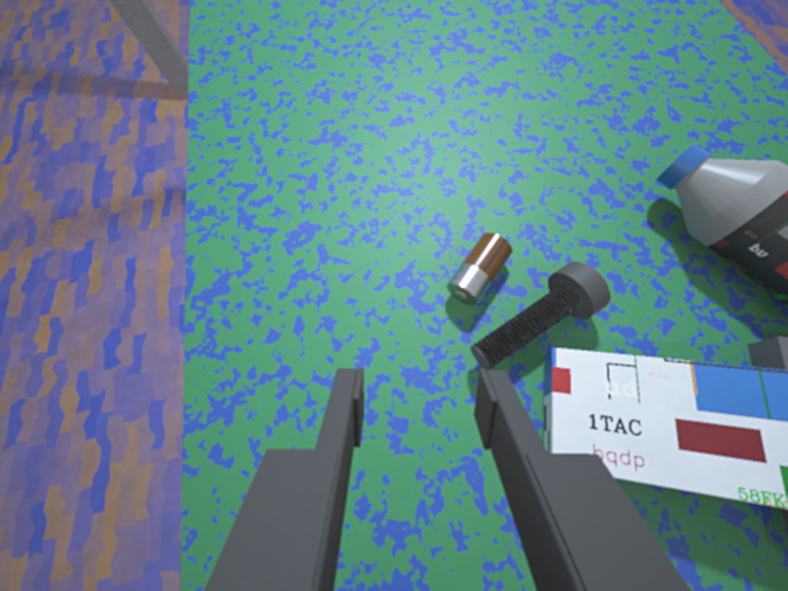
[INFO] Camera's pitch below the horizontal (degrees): 68
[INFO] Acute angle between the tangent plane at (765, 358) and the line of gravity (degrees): 0
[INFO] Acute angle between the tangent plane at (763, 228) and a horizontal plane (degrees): 56
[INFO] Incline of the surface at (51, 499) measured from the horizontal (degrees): 0
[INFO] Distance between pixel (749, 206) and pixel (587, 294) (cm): 11.5
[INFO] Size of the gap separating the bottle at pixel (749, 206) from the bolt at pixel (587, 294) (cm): 8.7
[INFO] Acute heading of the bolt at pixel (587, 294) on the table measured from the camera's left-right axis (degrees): 33
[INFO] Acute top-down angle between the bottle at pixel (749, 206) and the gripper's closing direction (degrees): 50
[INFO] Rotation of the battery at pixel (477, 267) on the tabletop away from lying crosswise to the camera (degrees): 54
